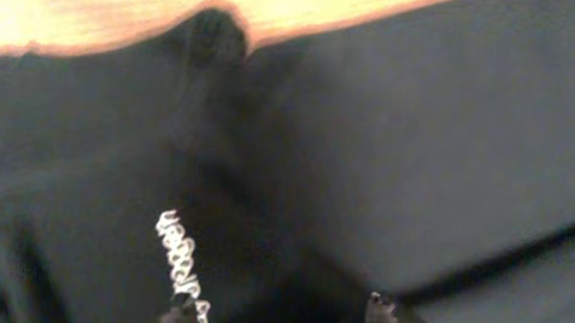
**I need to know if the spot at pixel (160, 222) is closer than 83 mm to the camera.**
No.

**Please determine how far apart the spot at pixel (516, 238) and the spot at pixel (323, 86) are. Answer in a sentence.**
Between the spot at pixel (516, 238) and the spot at pixel (323, 86), the distance is 136 mm.

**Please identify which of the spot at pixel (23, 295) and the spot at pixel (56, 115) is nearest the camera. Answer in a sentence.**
Of the two, the spot at pixel (23, 295) and the spot at pixel (56, 115), the one nearest the camera is the spot at pixel (23, 295).

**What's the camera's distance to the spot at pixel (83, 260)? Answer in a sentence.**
Seen from the camera, the spot at pixel (83, 260) lies at a depth of 193 mm.

